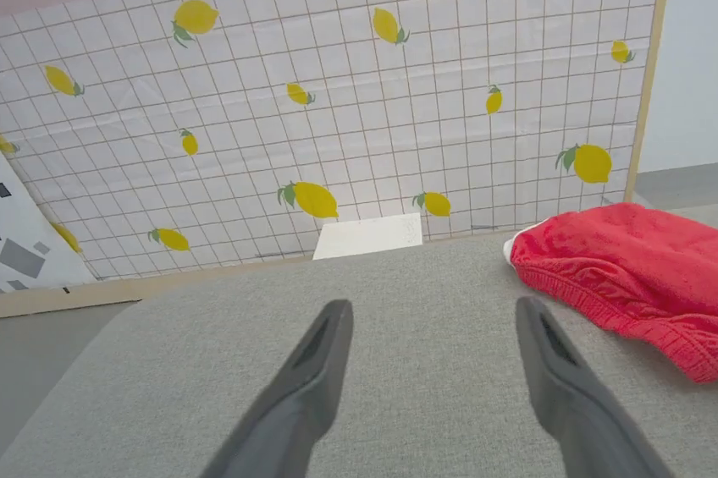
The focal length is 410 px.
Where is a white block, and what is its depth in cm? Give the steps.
Position in the image: (372, 235)
Edges: (318, 241), (421, 229)
Apparent size = sqrt((421 - 318)^2 + (241 - 229)^2) = 104 px
Physical size ≈ 21.7 cm
Depth = focal length * physical size / apparent size = 410 * 21.7 / 104 = 85.5 cm
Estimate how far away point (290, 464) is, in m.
0.07
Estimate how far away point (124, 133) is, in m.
0.76
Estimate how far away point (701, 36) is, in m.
0.88
